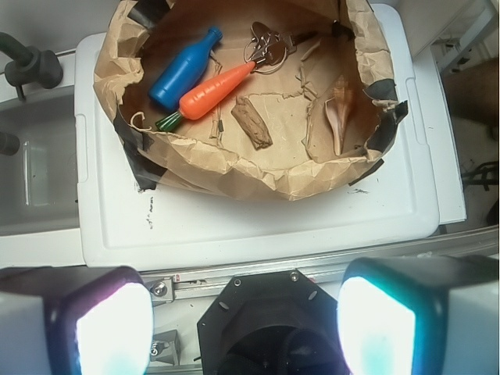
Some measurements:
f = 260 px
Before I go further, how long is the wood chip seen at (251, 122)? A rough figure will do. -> roughly 7 cm
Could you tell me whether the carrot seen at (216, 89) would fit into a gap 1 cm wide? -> no
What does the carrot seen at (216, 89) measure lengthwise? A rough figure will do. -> roughly 10 cm
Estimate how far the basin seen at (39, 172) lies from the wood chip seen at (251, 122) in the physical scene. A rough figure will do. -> roughly 27 cm
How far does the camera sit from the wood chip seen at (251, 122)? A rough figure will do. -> roughly 29 cm
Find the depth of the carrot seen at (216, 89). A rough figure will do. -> roughly 28 cm
